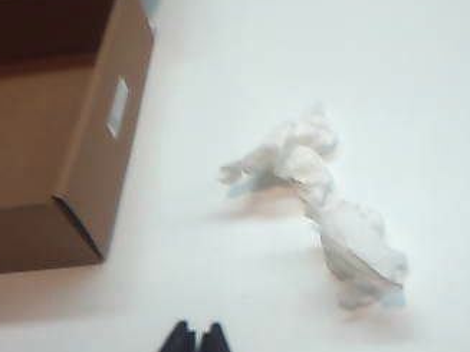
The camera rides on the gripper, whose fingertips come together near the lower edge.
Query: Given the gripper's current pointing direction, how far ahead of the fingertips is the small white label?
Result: 280 millimeters
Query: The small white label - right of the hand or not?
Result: no
